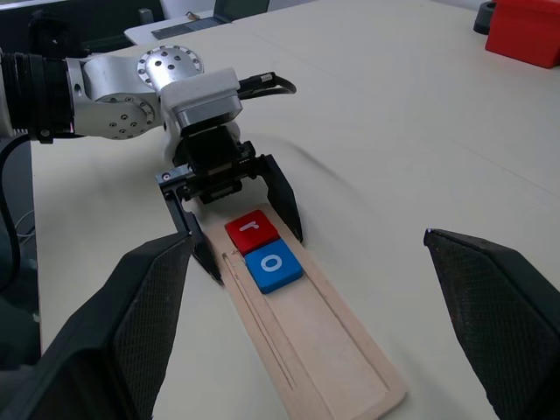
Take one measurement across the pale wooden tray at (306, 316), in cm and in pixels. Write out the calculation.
Physical size ≈ 6.0 cm
Opposite edges: (254, 343), (340, 299)
Apparent size = √((340 − 254)² + (343 − 299)²) = 97 px
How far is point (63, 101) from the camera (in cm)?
25.9
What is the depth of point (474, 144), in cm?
34.5
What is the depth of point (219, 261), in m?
0.253
